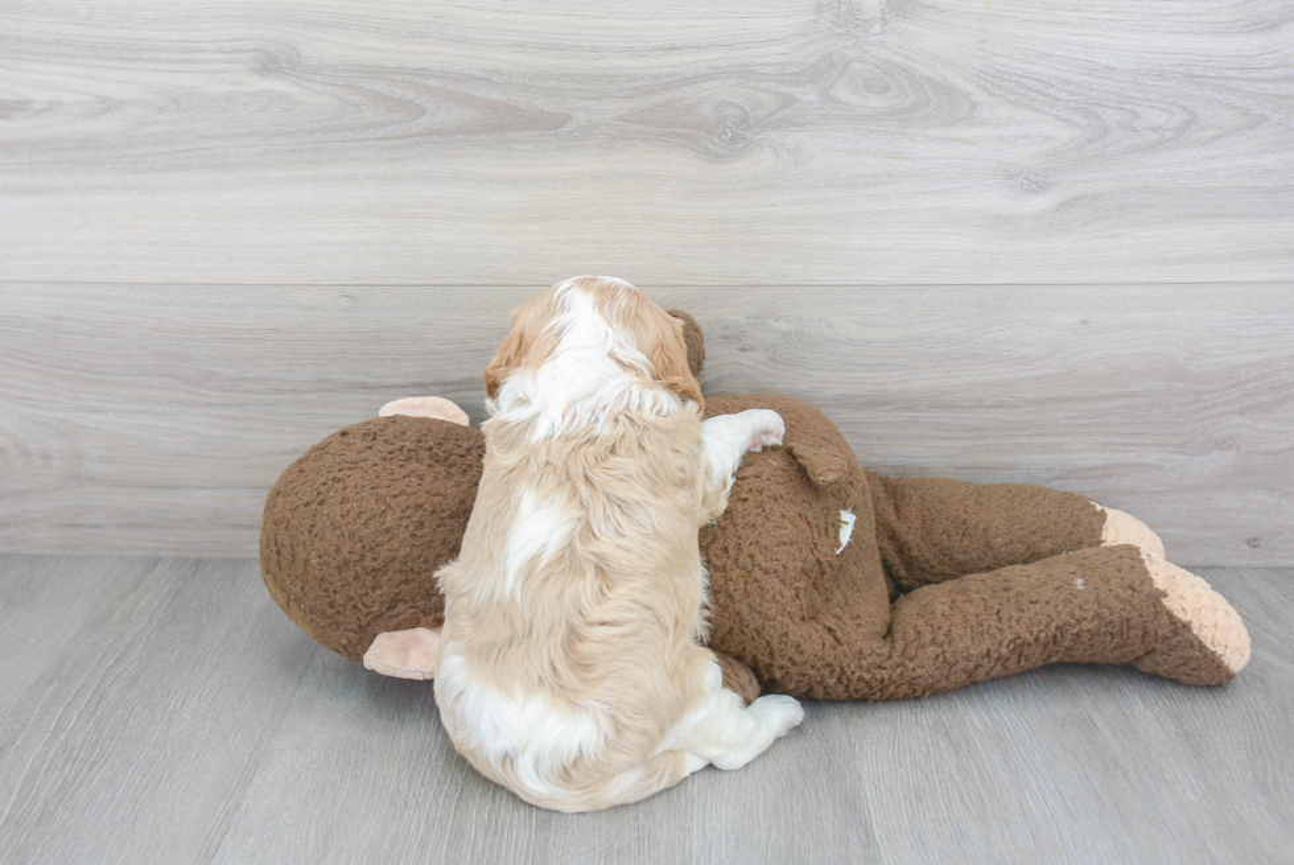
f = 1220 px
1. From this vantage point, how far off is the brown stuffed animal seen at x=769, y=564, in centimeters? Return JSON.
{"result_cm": 63.1}
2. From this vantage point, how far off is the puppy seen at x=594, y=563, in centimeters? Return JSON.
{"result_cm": 57.0}
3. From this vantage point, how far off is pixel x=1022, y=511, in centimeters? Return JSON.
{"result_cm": 72.0}
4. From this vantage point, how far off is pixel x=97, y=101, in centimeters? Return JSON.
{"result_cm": 71.9}
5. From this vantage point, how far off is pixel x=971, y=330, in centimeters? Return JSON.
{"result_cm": 74.3}
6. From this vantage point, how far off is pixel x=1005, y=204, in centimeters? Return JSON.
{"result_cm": 71.8}
